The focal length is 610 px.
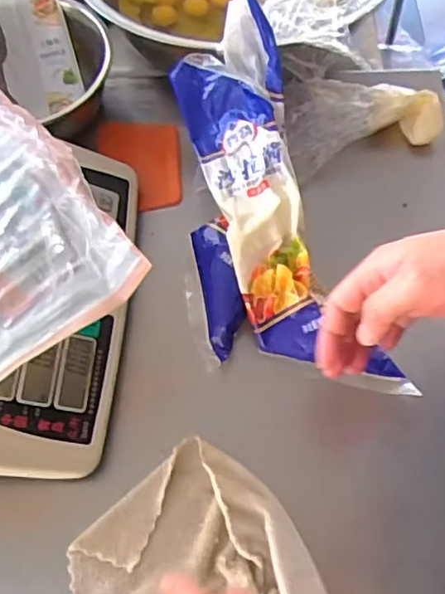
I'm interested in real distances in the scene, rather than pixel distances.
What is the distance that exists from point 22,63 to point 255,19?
30.7cm

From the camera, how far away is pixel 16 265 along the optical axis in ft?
1.64

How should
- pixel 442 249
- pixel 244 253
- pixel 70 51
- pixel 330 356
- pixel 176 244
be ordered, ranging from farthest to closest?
pixel 70 51 > pixel 176 244 > pixel 244 253 > pixel 330 356 > pixel 442 249

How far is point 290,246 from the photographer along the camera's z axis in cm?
59.4

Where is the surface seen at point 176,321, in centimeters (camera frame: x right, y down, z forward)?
(-4.6, 2.5, 62.8)

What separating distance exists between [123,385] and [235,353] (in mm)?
115

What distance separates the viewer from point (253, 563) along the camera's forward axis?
0.51m

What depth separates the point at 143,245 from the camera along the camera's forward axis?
26.98 inches

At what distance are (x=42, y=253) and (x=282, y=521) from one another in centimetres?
30.1

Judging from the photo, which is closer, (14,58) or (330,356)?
(330,356)

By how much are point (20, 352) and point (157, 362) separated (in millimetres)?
179

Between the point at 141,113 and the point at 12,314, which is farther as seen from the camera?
the point at 141,113

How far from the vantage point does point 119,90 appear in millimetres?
763

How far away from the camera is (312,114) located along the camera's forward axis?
2.252 feet

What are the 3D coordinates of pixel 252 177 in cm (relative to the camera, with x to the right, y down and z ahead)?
(3.0, -11.9, 60.8)

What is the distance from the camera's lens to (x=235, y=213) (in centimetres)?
59.9

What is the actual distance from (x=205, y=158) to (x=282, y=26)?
0.16 metres

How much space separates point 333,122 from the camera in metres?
0.69

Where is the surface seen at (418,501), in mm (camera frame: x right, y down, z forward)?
(183, 190, 563)

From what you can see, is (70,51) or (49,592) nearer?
(49,592)

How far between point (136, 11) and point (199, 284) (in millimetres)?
405

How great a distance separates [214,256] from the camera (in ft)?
2.03

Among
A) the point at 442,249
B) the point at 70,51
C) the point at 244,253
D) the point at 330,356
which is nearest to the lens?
the point at 442,249
